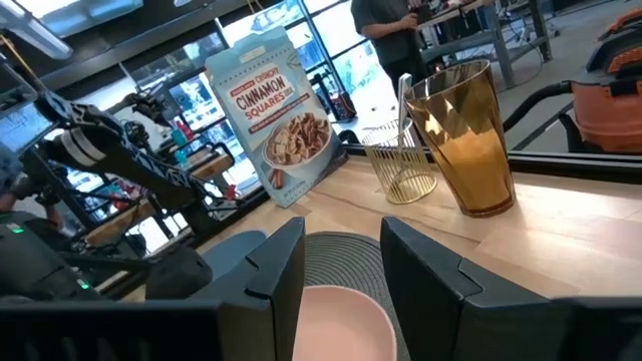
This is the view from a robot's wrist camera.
Tell me how far into the scene the spot at (111, 280) sits, measured from the camera. I need it in cm. Answer in JSON. -> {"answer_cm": 72.8}
Distance of the spot at (221, 214) from the lens? I need it in cm. Answer in JSON. -> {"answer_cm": 75.9}
Is the separation between the spot at (458, 101) and the camera under 20 cm? Answer in JSON. -> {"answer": false}
The spot at (344, 40) further away than the spot at (330, 302)? Answer in JSON. -> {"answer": true}
Next, the distance between the spot at (458, 101) and the spot at (330, 302). I need it in cm. Answer in JSON. -> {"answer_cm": 23.9}
Depth of the spot at (219, 219) from the viewer? I need it in cm. Answer in JSON. -> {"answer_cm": 74.0}
